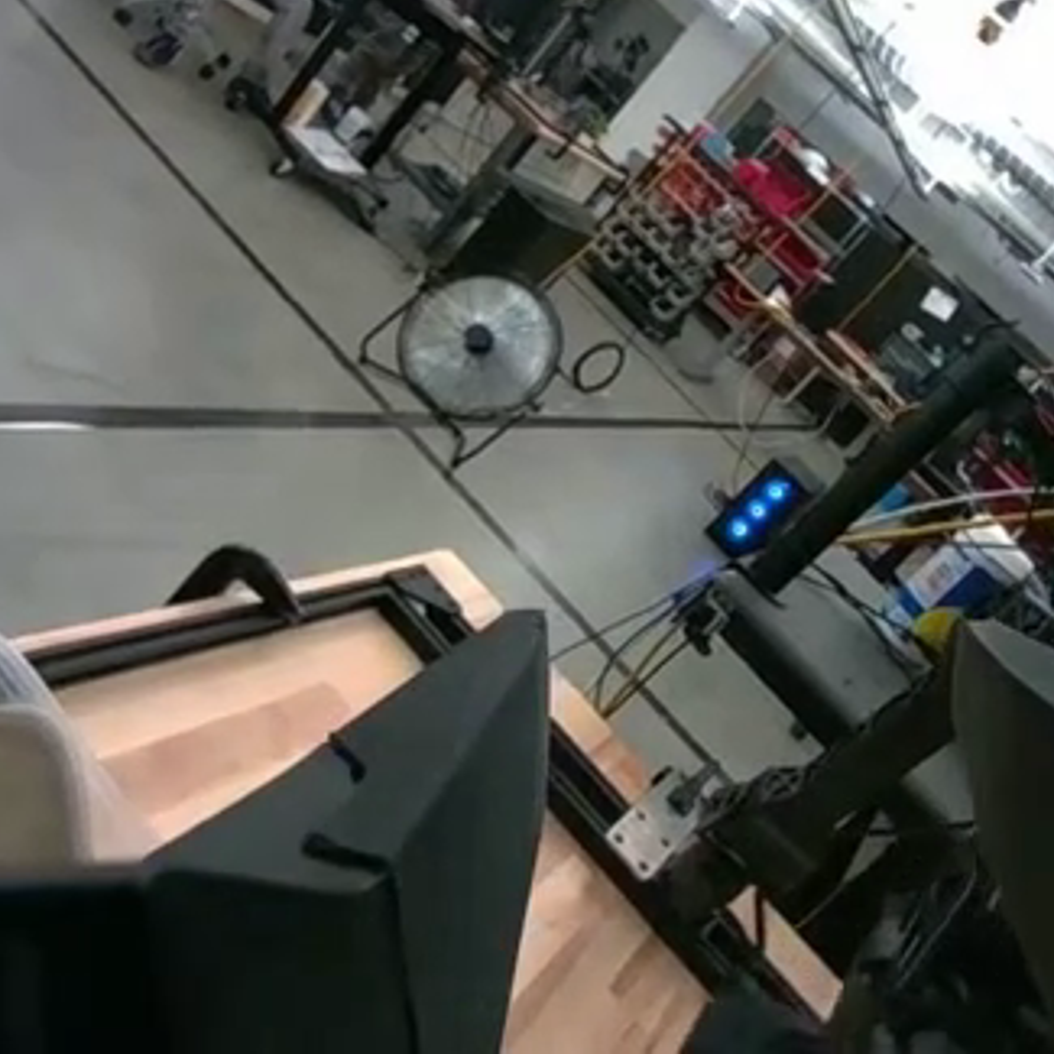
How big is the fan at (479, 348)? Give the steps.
Physical span ≈ 43.1 cm
Edges: (397, 348), (559, 348)
Apparent span = 559 - 397 = 162 px
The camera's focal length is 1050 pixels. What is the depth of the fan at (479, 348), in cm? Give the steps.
Depth = focal length * physical span / apparent span = 1050 * 43.1 / 162 = 279.4 cm
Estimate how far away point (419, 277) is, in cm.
358.4
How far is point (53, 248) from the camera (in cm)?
225.8
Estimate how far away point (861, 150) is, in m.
3.986
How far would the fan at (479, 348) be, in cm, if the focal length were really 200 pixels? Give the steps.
Depth = focal length * physical span / apparent span = 200 * 43.1 / 162 = 53.2 cm
